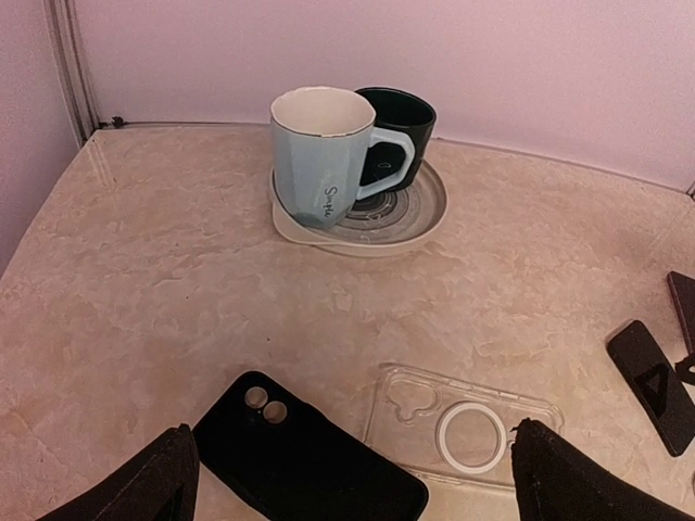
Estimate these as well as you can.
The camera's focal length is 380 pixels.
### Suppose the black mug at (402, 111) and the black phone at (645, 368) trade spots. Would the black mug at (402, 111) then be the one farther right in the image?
Yes.

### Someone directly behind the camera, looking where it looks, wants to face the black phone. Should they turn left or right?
Right.

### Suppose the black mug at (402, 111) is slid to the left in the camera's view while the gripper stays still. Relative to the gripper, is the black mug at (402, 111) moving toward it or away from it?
Toward it.

